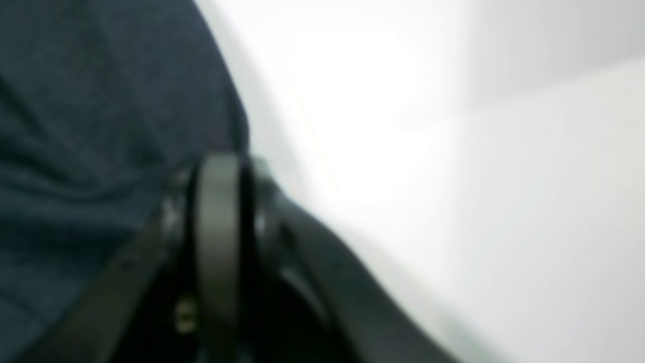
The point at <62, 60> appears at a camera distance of 0.130 m.
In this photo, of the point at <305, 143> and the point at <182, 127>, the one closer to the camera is the point at <182, 127>.
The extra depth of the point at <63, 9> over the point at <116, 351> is 0.073 m.
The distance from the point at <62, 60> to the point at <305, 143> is 0.074 m.
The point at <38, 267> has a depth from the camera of 0.117 m.
